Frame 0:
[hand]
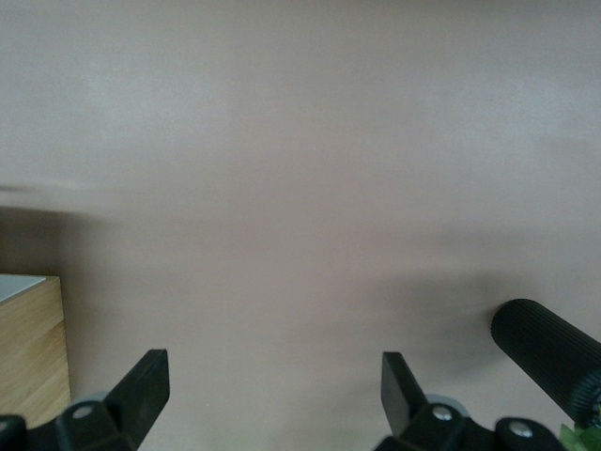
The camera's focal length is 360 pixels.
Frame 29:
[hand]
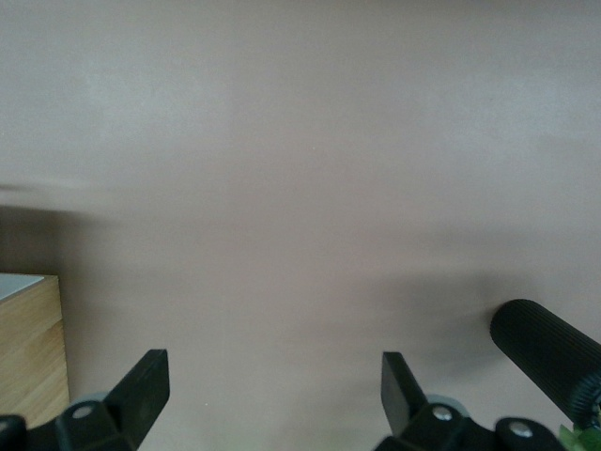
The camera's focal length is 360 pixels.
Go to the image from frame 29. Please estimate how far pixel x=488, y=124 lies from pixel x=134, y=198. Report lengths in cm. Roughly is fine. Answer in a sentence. It comes to 54 centimeters.
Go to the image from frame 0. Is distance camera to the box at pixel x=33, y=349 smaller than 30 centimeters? Nope.
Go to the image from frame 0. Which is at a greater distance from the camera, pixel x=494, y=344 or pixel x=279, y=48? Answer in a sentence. Pixel x=494, y=344 sits farther back.
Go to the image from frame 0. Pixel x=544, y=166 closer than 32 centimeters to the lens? Nope.
